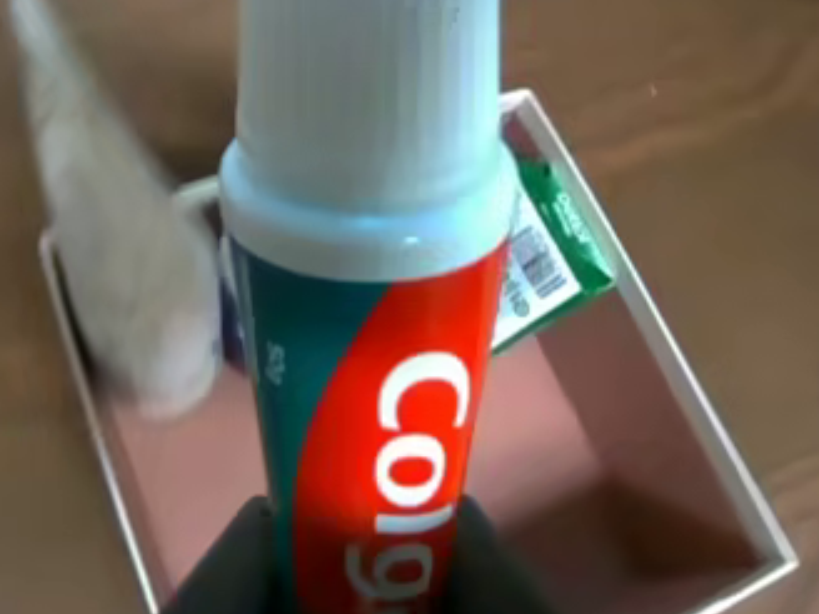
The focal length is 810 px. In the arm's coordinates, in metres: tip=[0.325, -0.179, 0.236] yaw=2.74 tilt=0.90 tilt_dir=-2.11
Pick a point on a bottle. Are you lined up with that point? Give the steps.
Bottle: pixel (368, 168)
Where the gripper would land if it went straight down: (334, 535)
Offset right in the image ≈ -0.006 m, ignoring height (the point only appears right of the landing spot because of the viewpoint)
Offset up in the image ≈ 0.020 m
Image right, in the arm's axes = (cos(yaw), sin(yaw)) = (cos(2.74), sin(2.74)) = (-0.920, 0.391)
Image up, in the arm's axes = (-sin(yaw), cos(yaw)) = (-0.391, -0.920)
Move = offset right × image right + offset up × image up = -0.006 × (-0.920, 0.391) + 0.020 × (-0.391, -0.920) = (-0.002, -0.021) m
Goal = tip + move = (0.325, -0.179) + (-0.002, -0.021) = (0.323, -0.200) m
Length of the move = √((-0.002)² + (-0.021)²) = 0.021 m
Lined up (within 0.02 m)? 0.021 ≥ 0.02, so no
